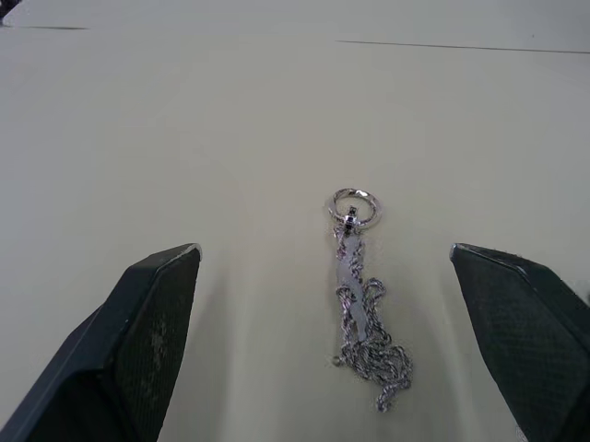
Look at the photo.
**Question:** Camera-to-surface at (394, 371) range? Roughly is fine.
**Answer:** Roughly 11 cm.

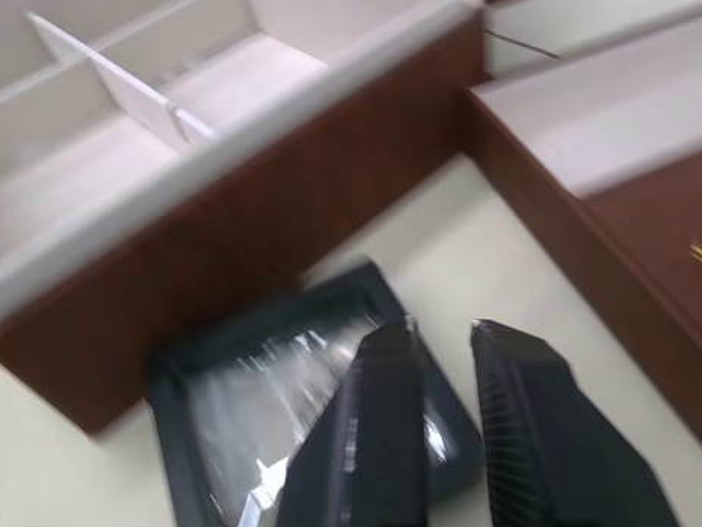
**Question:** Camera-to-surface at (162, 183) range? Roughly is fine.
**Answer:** Roughly 14 cm.

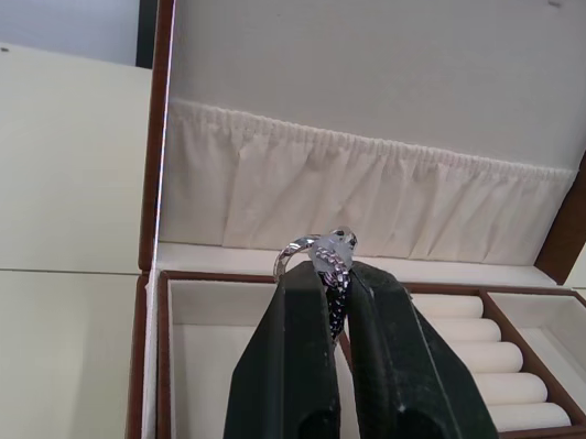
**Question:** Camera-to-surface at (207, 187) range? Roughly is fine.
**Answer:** Roughly 18 cm.

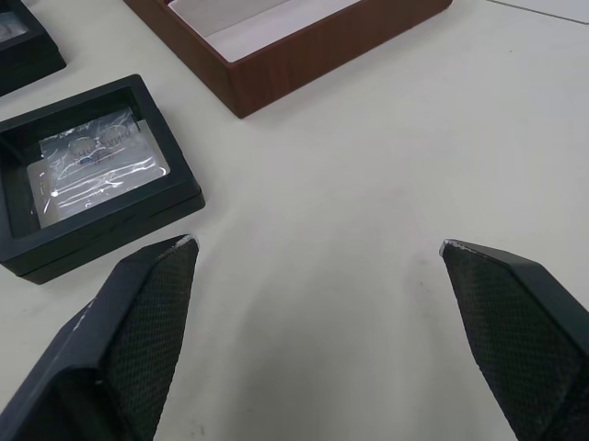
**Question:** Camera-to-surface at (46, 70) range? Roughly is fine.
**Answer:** Roughly 19 cm.

